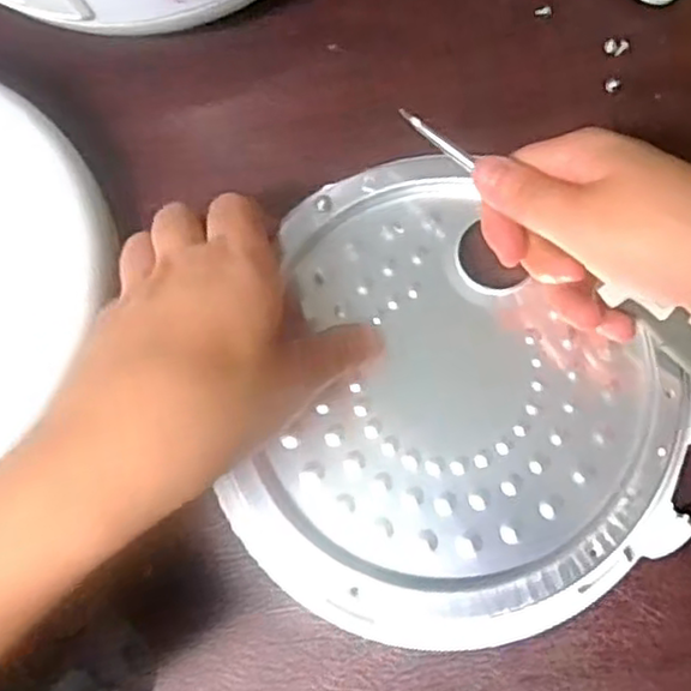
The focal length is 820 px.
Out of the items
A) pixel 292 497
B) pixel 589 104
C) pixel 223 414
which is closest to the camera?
pixel 223 414

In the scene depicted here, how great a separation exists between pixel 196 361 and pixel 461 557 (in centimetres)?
12.9

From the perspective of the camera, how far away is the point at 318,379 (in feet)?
1.030

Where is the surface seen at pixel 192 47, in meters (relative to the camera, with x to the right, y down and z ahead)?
(-0.071, -0.142, 0.389)

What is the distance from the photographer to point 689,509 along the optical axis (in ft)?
1.052

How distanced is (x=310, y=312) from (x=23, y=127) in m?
0.147

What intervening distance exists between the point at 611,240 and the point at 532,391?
0.294 ft

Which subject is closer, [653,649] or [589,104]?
[653,649]

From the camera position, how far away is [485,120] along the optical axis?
1.227 ft

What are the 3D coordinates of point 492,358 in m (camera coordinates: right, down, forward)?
(0.062, 0.005, 0.337)

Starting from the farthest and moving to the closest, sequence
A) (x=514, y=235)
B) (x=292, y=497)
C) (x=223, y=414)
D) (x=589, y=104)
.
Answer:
(x=589, y=104)
(x=292, y=497)
(x=514, y=235)
(x=223, y=414)

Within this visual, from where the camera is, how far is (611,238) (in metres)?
0.258

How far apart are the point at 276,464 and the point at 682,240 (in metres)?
0.178

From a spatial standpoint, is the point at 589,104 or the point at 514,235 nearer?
the point at 514,235

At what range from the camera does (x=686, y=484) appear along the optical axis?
0.323m

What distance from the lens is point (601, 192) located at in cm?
25.9

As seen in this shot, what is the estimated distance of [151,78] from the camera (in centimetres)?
39.7

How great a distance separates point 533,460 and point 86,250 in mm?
204

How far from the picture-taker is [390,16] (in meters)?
0.393

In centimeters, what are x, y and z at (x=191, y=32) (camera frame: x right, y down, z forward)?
(-7.1, -14.8, 38.7)

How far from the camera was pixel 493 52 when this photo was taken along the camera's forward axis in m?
0.381

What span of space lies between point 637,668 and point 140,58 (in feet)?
1.119

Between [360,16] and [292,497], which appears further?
[360,16]
